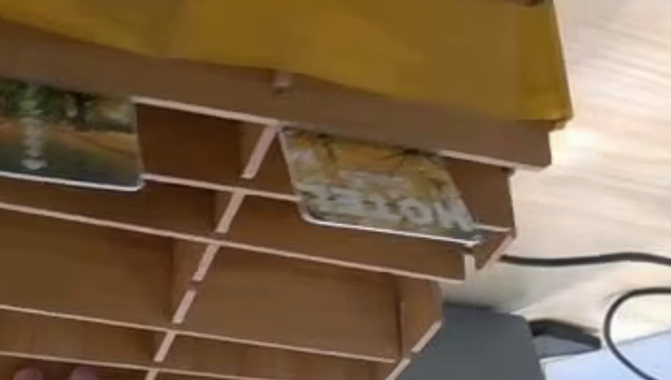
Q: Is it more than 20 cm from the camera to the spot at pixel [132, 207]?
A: Yes
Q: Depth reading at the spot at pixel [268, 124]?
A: The camera is 25.8 cm from the spot at pixel [268, 124].
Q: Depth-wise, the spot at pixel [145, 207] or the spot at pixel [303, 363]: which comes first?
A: I'd say the spot at pixel [145, 207].
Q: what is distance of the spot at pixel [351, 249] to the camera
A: It's about 30.2 cm away.
